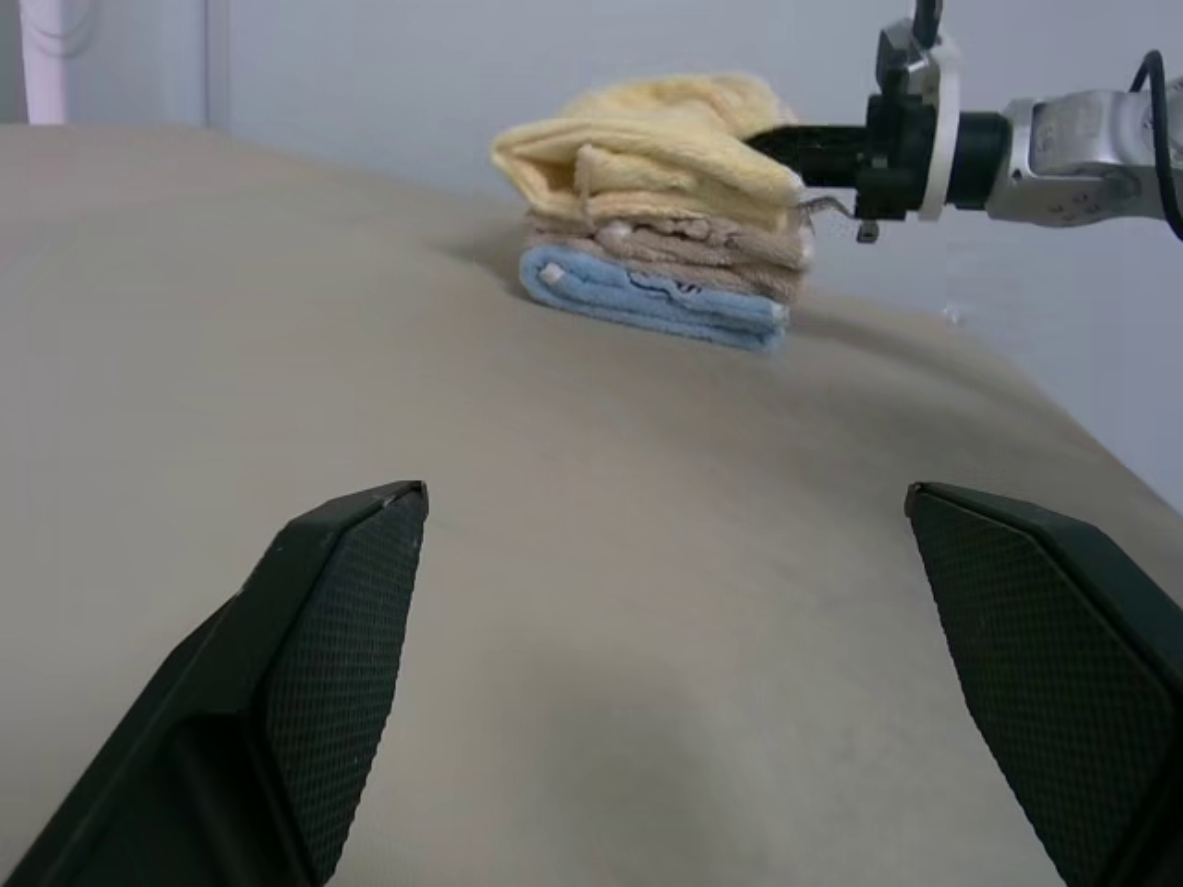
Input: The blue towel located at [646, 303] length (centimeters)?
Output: 14.8 cm.
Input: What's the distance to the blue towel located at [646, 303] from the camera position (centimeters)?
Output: 39.1 cm.
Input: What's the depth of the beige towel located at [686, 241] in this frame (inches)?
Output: 15.1 in.
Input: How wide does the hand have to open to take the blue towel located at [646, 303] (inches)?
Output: 1.1 in.
